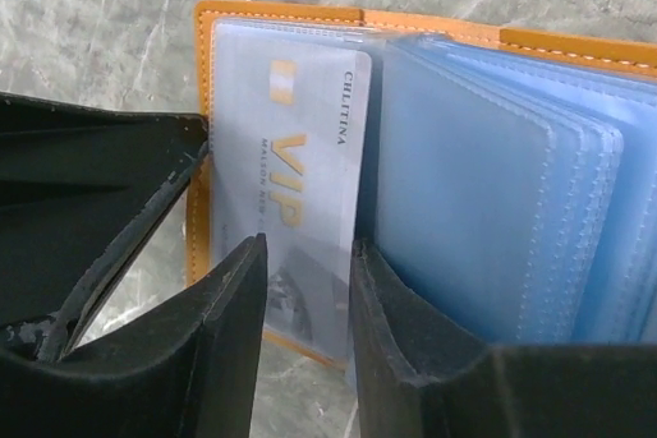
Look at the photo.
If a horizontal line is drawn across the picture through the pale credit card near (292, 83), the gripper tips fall below it.
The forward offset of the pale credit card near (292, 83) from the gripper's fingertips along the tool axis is 2.4 cm.
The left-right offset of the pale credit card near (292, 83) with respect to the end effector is 0.3 cm to the left.
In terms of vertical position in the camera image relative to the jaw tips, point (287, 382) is further down.
